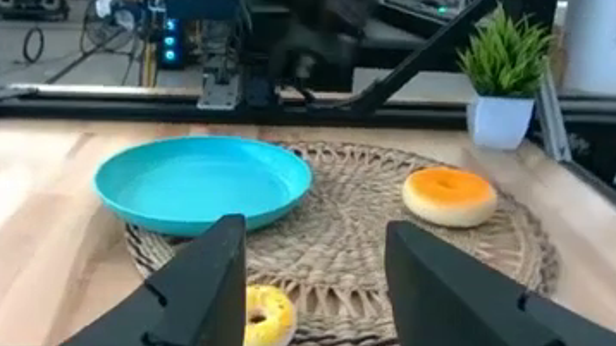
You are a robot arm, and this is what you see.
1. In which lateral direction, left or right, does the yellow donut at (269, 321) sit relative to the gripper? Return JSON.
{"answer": "left"}
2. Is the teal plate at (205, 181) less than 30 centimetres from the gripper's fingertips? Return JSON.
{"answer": false}
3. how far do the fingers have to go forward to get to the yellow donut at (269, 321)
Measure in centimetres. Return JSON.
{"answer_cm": 17}
